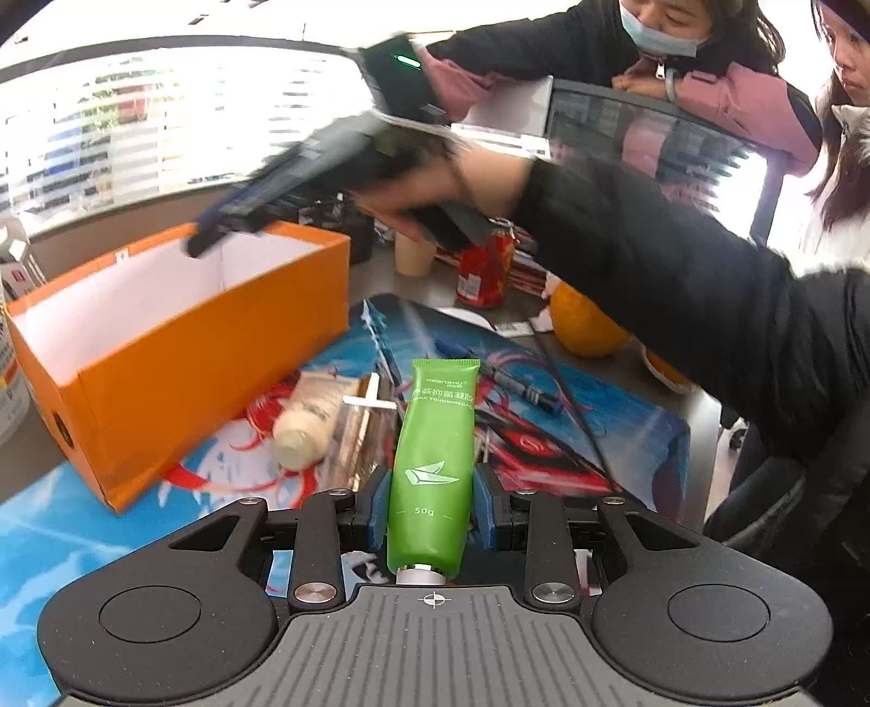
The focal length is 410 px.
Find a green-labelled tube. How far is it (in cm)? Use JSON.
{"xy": [430, 492], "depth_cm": 12.2}
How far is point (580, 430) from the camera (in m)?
0.33
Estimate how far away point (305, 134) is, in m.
0.53
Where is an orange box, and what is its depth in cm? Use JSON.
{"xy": [149, 345], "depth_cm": 17.5}
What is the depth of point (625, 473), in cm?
29.5
